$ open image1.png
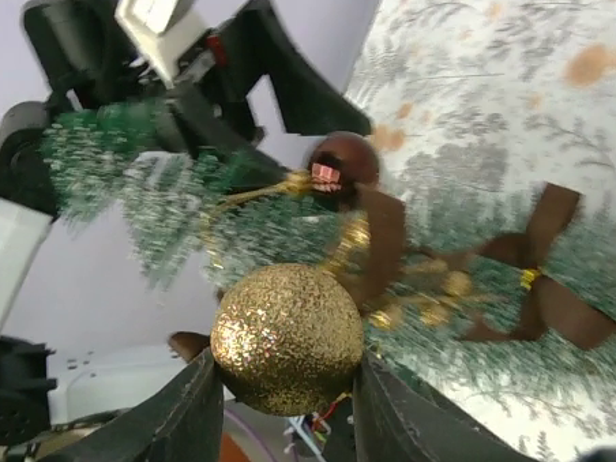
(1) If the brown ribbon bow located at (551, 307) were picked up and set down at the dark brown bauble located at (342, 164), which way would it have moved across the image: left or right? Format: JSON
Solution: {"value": "left"}
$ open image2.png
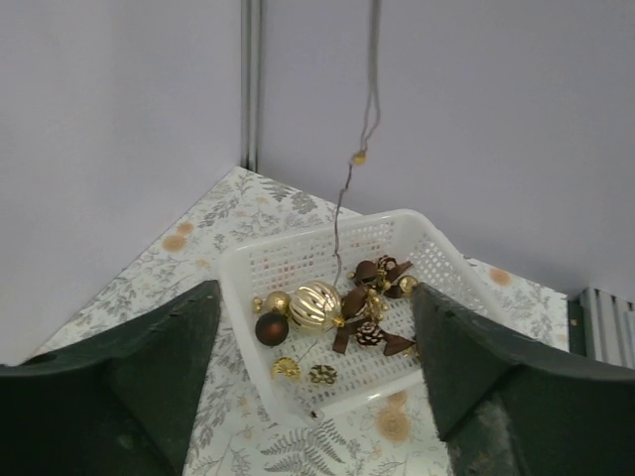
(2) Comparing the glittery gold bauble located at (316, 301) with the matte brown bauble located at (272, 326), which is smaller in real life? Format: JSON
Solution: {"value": "matte brown bauble"}
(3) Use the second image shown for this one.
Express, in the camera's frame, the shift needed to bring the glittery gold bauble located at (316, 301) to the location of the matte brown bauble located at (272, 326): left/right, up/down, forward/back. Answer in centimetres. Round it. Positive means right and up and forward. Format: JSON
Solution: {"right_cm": -6, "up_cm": -3, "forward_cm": 0}
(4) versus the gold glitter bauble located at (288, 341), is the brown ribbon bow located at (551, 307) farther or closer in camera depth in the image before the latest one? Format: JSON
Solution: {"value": "farther"}
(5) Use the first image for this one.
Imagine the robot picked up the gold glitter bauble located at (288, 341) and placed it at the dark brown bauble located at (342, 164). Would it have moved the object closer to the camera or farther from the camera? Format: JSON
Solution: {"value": "farther"}
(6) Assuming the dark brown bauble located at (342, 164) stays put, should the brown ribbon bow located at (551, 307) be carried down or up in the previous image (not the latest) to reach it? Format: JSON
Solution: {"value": "up"}
